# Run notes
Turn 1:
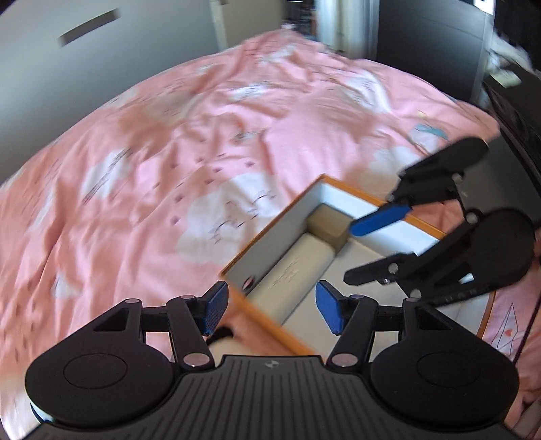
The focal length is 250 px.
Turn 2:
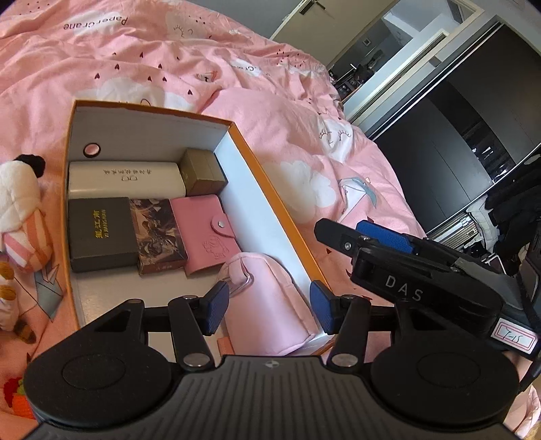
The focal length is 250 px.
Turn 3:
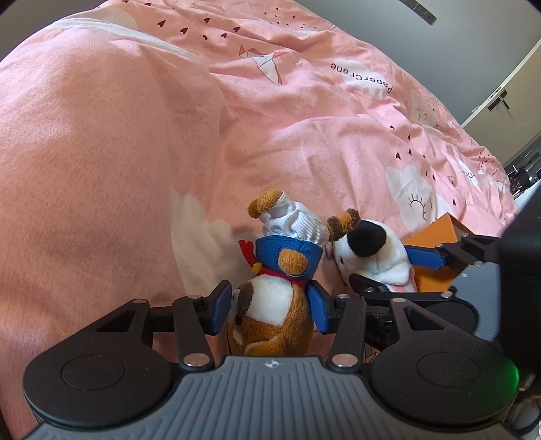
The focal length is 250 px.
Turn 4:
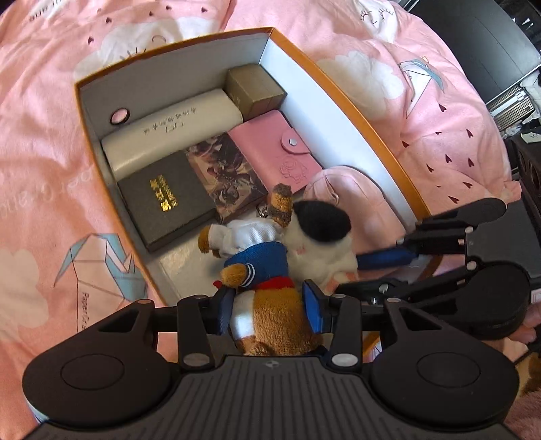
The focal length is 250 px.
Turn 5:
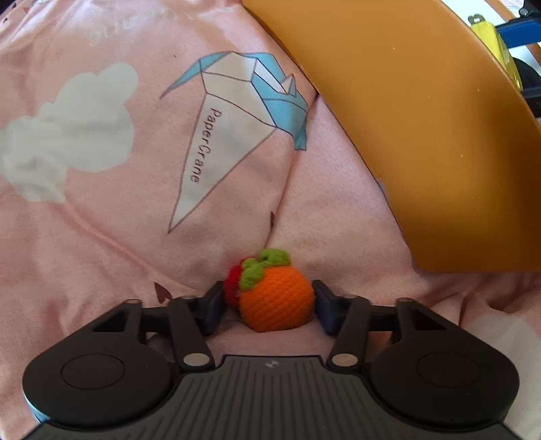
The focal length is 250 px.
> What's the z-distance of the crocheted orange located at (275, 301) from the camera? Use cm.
About 12.1 cm
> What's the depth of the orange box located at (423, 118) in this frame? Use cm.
About 10.0 cm
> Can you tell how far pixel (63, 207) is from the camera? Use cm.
About 11.8 cm
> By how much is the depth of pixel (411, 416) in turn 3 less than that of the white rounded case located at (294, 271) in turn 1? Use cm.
33.0 cm
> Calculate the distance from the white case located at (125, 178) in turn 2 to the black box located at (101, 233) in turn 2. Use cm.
About 8.7 cm
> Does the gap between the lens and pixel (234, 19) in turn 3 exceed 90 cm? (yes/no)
No
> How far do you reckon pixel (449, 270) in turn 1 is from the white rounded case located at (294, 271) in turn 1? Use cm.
About 26.6 cm
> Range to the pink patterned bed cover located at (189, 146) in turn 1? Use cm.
About 56.4 cm
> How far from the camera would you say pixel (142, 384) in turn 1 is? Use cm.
About 4.7 cm
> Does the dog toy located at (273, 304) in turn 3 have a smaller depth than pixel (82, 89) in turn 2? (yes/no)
Yes
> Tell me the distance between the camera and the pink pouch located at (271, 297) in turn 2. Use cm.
About 23.9 cm
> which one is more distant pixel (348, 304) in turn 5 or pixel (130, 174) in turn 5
Pixel (130, 174) in turn 5
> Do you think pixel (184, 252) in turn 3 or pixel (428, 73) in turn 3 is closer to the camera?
Pixel (184, 252) in turn 3
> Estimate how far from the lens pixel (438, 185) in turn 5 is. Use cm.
About 11.2 cm
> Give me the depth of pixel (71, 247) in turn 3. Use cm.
About 7.5 cm
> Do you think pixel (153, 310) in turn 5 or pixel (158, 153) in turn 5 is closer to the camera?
Pixel (153, 310) in turn 5
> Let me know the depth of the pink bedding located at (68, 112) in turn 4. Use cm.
About 20.4 cm
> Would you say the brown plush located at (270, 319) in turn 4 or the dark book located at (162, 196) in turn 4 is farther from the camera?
The dark book
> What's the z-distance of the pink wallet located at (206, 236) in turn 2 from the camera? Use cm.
About 30.8 cm
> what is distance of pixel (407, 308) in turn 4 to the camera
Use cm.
About 8.4 cm
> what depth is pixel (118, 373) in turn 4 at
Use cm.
About 4.7 cm
